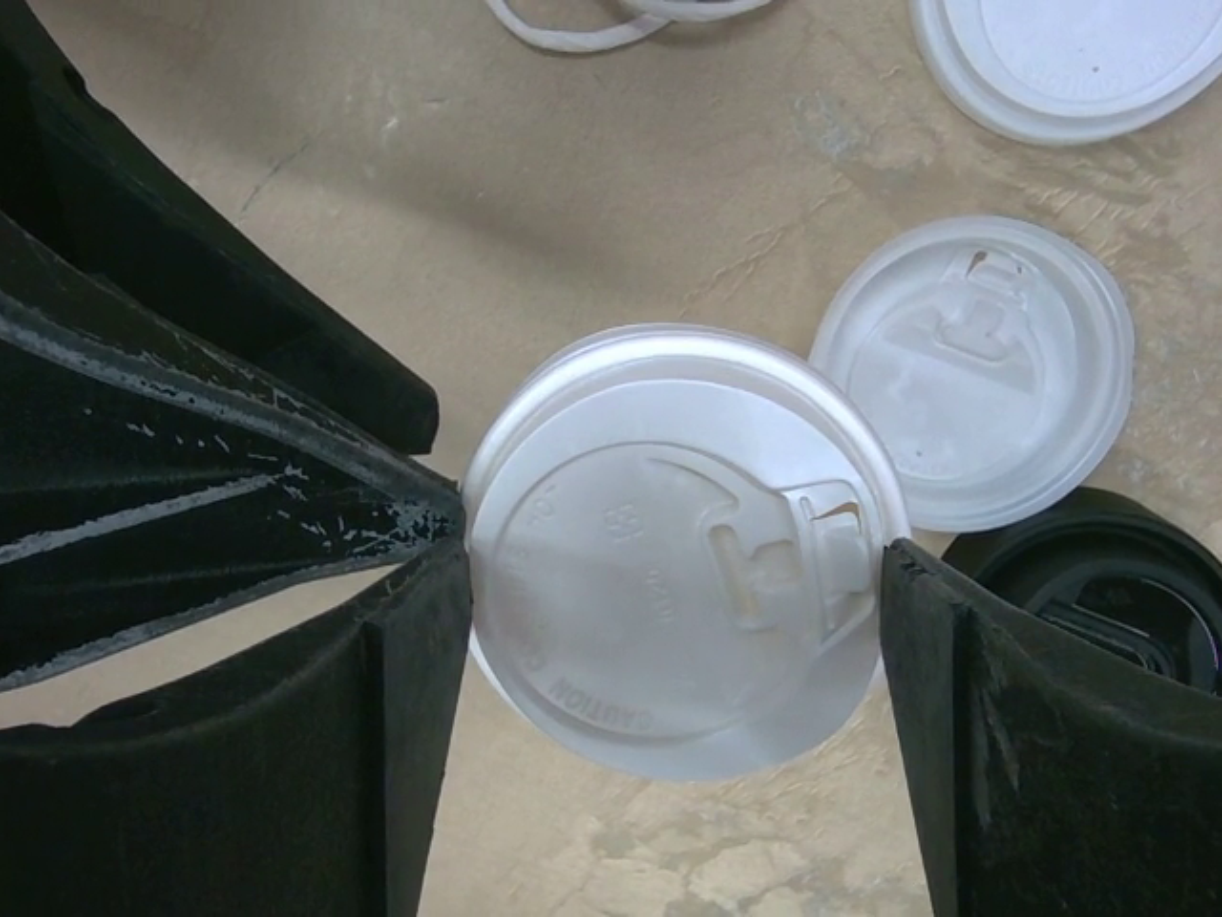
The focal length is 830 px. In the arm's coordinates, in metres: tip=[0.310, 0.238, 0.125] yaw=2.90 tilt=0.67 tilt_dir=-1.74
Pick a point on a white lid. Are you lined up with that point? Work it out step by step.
White lid: at (682, 482)
Spot straight below the gripper: (674, 556)
Gap right in the picture ≈ 0.002 m
Gap up in the picture ≈ 0.015 m
Picture right, in the arm's axes = (cos(yaw), sin(yaw)) = (cos(2.90), sin(2.90)) = (-0.971, 0.239)
Picture up, in the arm's axes = (-sin(yaw), cos(yaw)) = (-0.239, -0.971)
Move = gap right × picture right + gap up × picture up = 0.002 × (-0.971, 0.239) + 0.015 × (-0.239, -0.971) = (-0.006, -0.014) m
Goal = tip + move = (0.310, 0.238) + (-0.006, -0.014) = (0.304, 0.224) m
Distance to move = √((-0.006)² + (-0.014)²) = 0.015 m
Lined up (within 0.02 m)? 0.015 < 0.02, so yes
